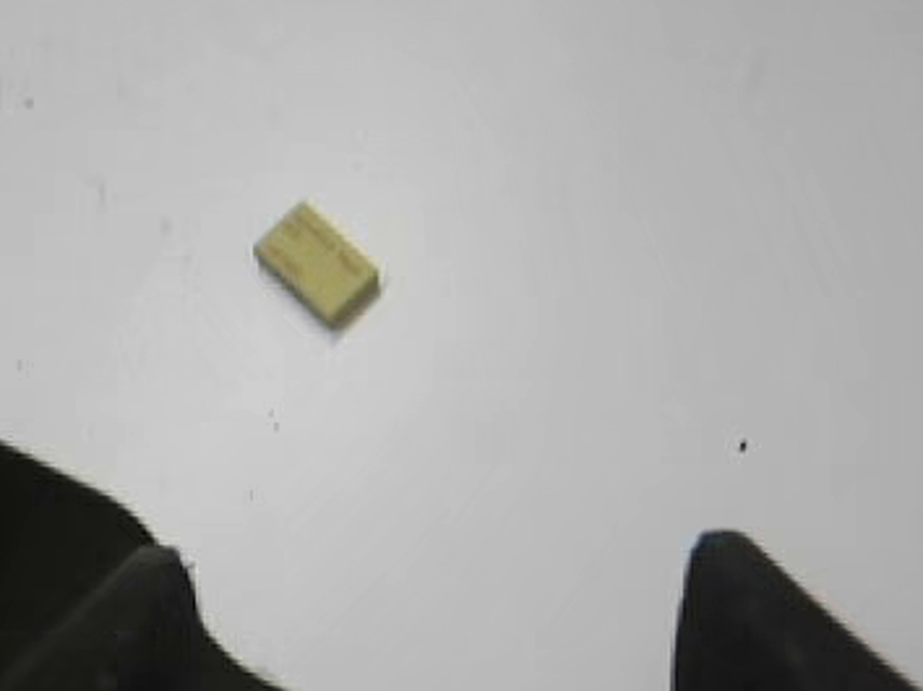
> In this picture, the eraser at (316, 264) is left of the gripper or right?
Easy: left.
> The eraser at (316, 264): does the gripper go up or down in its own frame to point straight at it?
It's down in the gripper's frame.
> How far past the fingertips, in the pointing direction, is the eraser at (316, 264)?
25.0 cm.
